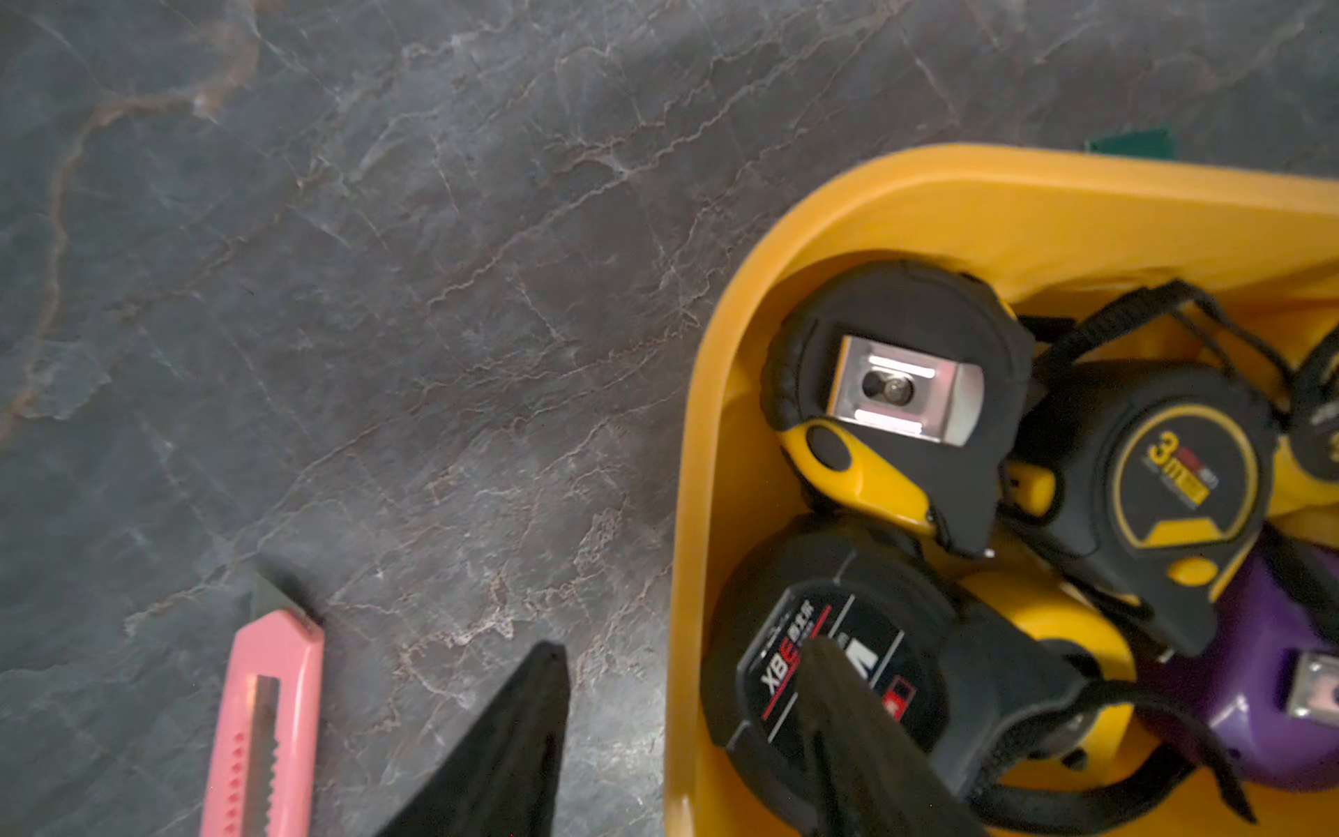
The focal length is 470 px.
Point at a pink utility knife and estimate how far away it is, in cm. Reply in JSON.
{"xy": [262, 765], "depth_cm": 13.7}
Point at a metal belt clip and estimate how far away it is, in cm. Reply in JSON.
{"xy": [899, 390], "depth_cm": 11.2}
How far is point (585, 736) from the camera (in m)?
0.152
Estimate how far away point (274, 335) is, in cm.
14.0
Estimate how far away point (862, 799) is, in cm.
6.9
